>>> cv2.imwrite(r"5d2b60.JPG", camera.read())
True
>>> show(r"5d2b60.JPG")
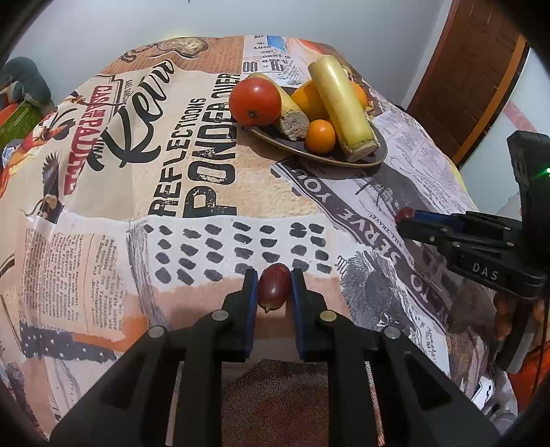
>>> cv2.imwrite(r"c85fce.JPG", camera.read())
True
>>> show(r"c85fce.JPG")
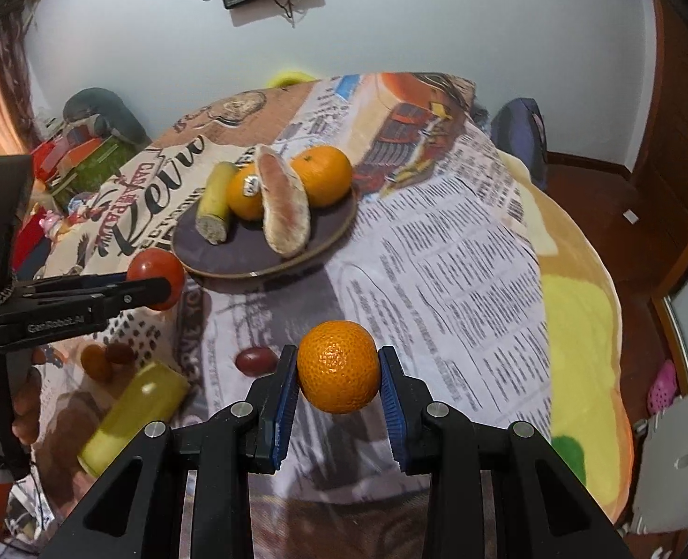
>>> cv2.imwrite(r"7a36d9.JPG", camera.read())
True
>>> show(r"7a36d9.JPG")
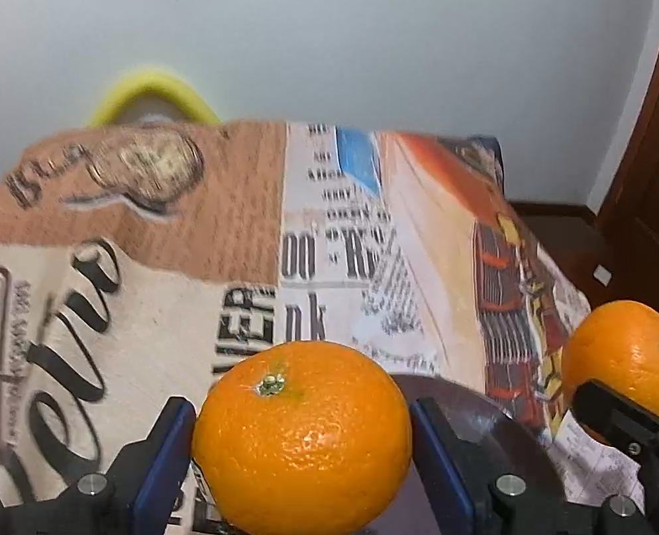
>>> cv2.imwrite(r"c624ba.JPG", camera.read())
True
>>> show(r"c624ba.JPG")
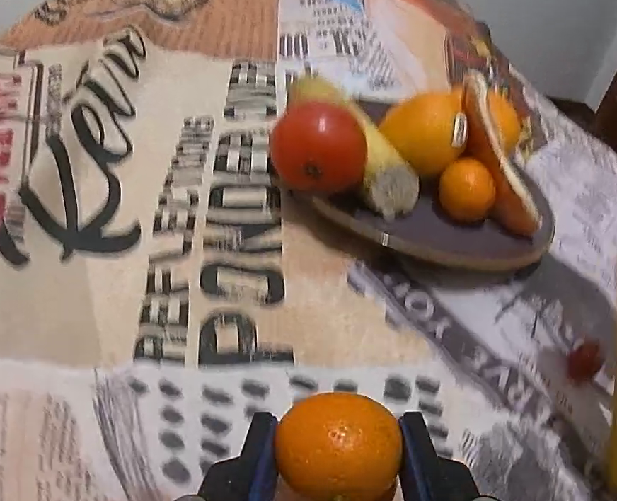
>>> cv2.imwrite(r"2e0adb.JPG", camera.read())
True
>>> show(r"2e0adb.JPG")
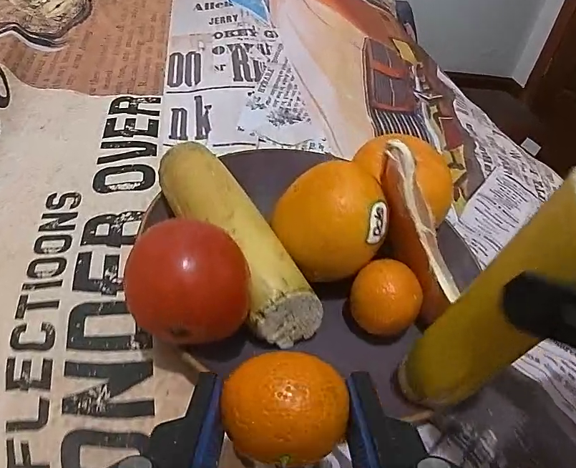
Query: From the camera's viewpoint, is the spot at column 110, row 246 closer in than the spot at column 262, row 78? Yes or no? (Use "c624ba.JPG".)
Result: Yes
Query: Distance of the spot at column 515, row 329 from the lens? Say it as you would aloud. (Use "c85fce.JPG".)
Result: Eighteen centimetres
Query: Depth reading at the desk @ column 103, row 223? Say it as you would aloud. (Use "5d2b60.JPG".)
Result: Thirteen centimetres
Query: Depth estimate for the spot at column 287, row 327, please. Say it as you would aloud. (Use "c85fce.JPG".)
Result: Twenty centimetres
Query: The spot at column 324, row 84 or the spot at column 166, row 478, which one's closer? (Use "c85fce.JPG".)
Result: The spot at column 166, row 478
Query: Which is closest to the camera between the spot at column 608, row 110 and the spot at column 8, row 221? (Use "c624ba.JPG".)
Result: The spot at column 8, row 221
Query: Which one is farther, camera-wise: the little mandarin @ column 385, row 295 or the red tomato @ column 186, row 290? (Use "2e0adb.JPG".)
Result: The little mandarin
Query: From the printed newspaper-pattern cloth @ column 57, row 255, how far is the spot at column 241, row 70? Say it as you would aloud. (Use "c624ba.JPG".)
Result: Twenty-six centimetres
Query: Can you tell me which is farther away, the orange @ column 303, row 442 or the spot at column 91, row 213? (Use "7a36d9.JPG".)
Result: The spot at column 91, row 213
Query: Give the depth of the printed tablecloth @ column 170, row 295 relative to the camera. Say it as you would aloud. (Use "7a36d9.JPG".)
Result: Thirty centimetres
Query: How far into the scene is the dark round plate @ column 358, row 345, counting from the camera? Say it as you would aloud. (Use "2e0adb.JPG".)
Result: Twenty-one centimetres
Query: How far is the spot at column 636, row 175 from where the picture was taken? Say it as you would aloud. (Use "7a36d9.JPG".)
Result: One hundred fifty-seven centimetres
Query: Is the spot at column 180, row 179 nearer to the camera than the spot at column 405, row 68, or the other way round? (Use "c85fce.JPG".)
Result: The spot at column 180, row 179
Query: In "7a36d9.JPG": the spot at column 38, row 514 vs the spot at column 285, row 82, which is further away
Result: The spot at column 285, row 82
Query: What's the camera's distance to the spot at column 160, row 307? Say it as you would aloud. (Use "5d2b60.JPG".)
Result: Ten centimetres
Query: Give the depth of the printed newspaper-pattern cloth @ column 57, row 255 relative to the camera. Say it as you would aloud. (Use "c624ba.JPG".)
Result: Twenty-one centimetres
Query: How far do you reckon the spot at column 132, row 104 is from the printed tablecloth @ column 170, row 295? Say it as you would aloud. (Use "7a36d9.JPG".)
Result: Ninety-four centimetres
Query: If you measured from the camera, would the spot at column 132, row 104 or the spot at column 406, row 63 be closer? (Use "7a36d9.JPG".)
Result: The spot at column 132, row 104
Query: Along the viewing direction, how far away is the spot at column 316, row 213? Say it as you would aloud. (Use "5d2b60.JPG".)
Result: Sixteen centimetres
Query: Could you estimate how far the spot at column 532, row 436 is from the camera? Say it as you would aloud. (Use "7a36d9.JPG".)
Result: Twenty-four centimetres
